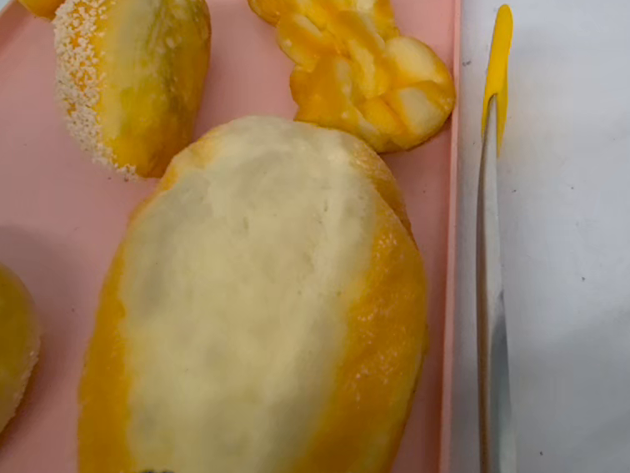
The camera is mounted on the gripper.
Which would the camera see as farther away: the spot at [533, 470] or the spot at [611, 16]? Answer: the spot at [611, 16]
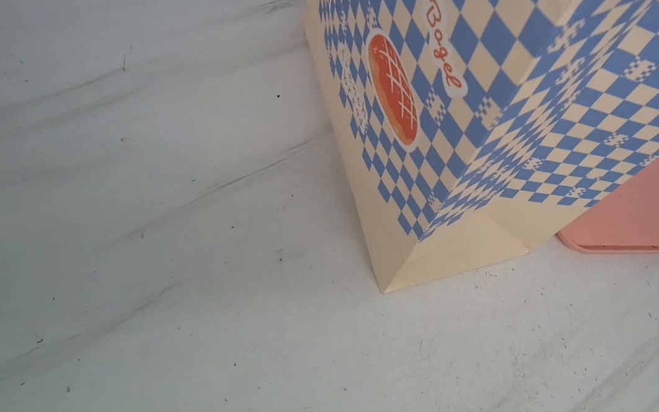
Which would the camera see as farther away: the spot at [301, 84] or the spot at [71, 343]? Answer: the spot at [301, 84]
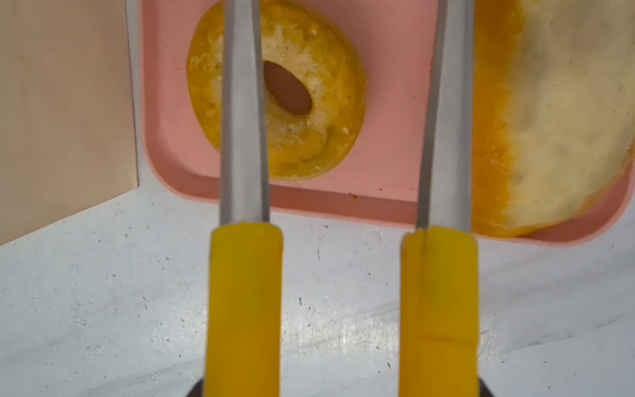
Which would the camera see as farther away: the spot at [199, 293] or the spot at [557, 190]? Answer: the spot at [199, 293]
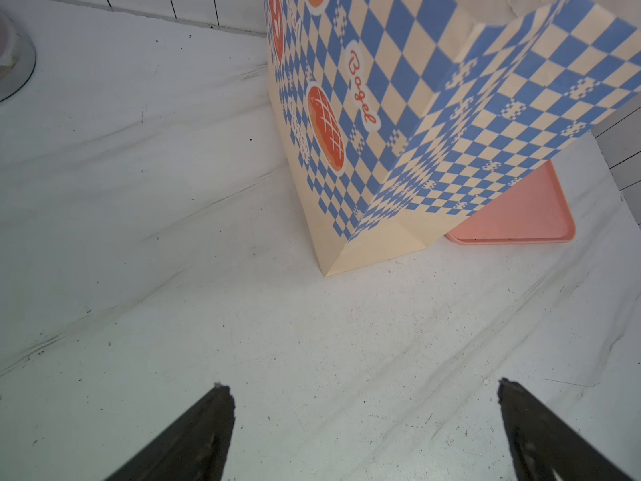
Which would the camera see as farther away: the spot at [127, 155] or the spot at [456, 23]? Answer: the spot at [127, 155]
